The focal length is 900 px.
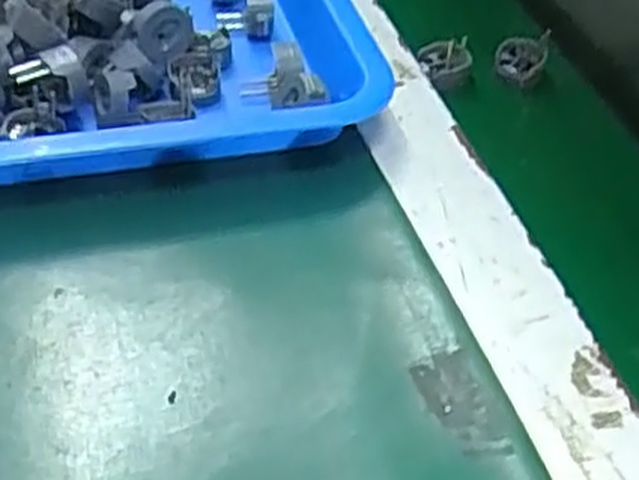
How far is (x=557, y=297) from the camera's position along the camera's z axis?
14.28 inches

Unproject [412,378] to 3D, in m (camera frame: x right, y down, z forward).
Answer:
(0.033, 0.050, 0.324)

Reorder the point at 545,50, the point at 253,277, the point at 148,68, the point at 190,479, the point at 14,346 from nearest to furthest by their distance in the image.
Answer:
the point at 190,479 < the point at 14,346 < the point at 253,277 < the point at 148,68 < the point at 545,50

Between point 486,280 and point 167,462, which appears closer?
point 167,462

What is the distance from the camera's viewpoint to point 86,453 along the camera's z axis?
0.964ft

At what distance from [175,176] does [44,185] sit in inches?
2.27

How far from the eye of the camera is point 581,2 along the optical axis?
4.720ft

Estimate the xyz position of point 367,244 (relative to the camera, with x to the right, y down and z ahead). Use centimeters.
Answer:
(2.0, 0.2, 37.3)

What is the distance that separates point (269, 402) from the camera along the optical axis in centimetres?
31.4

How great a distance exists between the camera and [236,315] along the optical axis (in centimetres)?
34.2

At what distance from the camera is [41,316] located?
1.107 feet

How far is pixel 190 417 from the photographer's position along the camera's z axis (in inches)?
12.14

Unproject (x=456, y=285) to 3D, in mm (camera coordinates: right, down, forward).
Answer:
(54, 18, 359)

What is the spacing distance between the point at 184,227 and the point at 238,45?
0.140 meters

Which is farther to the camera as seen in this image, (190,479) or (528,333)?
(528,333)

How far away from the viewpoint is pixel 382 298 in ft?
1.156

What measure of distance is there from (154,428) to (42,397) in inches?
1.67

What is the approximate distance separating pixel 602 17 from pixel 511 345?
124.0 cm

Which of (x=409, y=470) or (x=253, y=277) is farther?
(x=253, y=277)

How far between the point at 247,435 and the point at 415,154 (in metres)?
0.180

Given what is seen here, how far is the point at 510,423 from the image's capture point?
1.010ft

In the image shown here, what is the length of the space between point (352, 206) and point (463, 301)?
0.227 feet

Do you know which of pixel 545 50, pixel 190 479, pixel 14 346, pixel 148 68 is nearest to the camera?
pixel 190 479
